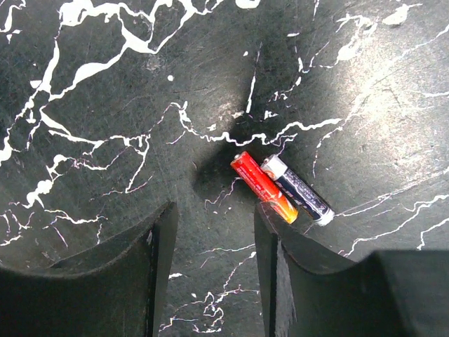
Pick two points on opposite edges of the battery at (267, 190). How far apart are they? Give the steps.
Real size: about 4.3 cm
Edges: (236, 155), (293, 221)
Size in pixels = sqrt((293 - 236)^2 + (221 - 155)^2) = 87 px
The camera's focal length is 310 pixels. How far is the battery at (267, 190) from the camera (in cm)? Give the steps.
Distance from the camera = focal length * real size / size in pixels = 310 * 4.3 / 87 = 15.3 cm
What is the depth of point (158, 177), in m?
0.173
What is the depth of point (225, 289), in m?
0.191
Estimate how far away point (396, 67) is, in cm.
12.5
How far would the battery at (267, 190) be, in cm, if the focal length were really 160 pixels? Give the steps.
Distance from the camera = focal length * real size / size in pixels = 160 * 4.3 / 87 = 7.9 cm
